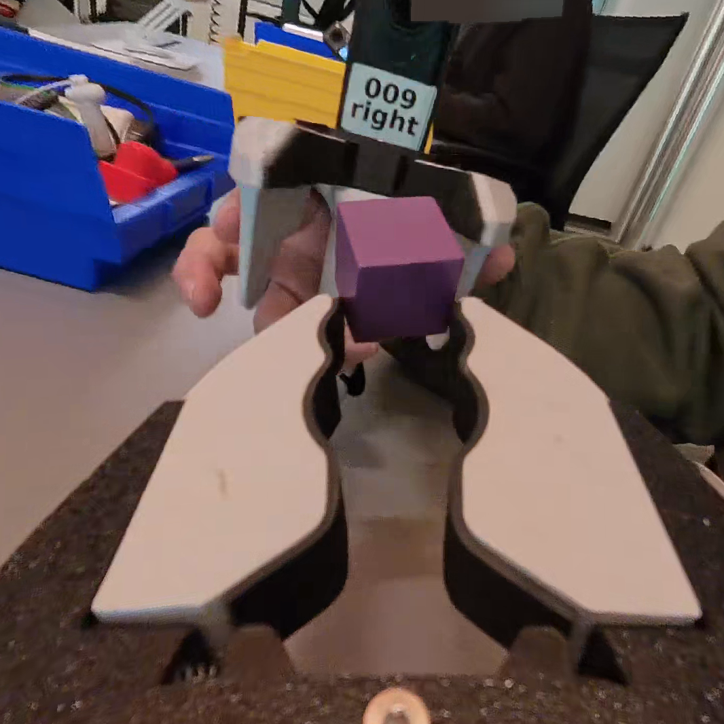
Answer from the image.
the purple cube seen at [398, 269] depth value (millimeters) ... 119
depth to point [12, 577] (millimeters) ... 70
line length the purple cube seen at [398, 269] to point [12, 577] (millimeters) ... 84
camera-to-yellow bin seen at [278, 85] distance (millimeters) ... 714
